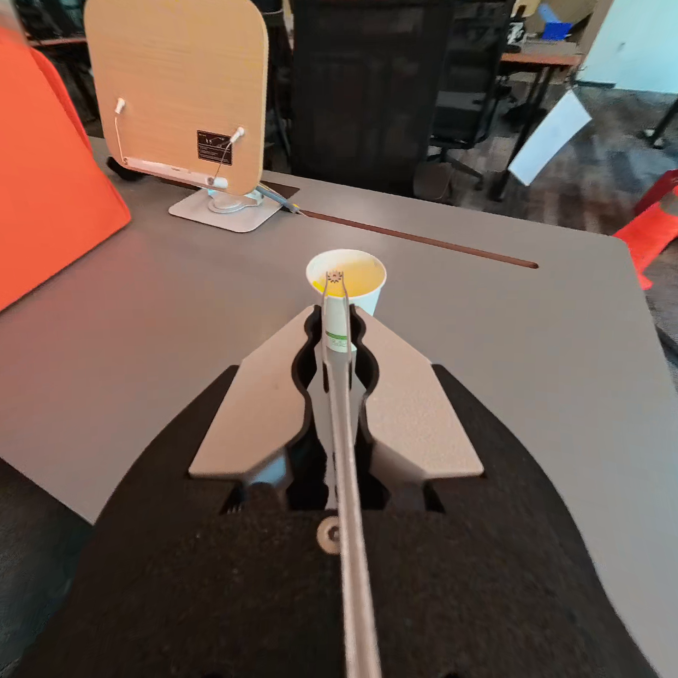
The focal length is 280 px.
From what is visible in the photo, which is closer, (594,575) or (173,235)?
(594,575)

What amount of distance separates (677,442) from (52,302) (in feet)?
2.745

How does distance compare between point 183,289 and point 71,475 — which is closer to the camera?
point 71,475

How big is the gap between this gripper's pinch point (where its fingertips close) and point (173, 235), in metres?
0.568

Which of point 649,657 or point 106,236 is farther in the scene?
point 106,236

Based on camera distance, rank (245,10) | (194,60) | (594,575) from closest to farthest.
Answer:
(594,575), (245,10), (194,60)

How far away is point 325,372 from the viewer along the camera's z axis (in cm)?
11.5

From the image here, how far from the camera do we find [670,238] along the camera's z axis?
118.4 centimetres

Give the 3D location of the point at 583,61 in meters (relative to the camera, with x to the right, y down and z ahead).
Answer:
(3.922, -4.461, 4.569)

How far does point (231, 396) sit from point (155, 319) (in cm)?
42.1

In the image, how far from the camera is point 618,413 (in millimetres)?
324

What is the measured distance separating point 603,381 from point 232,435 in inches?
17.79

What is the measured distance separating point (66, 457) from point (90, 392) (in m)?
0.078

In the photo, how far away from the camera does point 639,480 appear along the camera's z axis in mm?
279

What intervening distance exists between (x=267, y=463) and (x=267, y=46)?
1.760 ft

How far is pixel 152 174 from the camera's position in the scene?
512mm

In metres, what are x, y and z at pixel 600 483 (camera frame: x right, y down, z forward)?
(0.255, 0.141, 0.277)

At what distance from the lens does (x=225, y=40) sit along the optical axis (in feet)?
1.294

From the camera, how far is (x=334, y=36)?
0.797 m

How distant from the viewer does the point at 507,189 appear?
2.270m

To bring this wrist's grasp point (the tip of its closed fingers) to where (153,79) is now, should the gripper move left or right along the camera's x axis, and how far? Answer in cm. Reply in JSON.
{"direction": "left", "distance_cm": 29.6}

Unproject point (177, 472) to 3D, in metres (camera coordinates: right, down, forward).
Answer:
(-0.036, 0.030, 0.063)

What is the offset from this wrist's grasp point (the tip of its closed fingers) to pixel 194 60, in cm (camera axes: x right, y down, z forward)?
(-21.2, -39.6, 26.8)

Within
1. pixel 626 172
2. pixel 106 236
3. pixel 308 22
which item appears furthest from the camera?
pixel 626 172

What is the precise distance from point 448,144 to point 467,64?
0.393 m

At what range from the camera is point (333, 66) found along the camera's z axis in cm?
83.4

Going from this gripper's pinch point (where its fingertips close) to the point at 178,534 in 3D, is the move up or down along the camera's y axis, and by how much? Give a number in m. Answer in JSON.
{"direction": "down", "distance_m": 0.051}
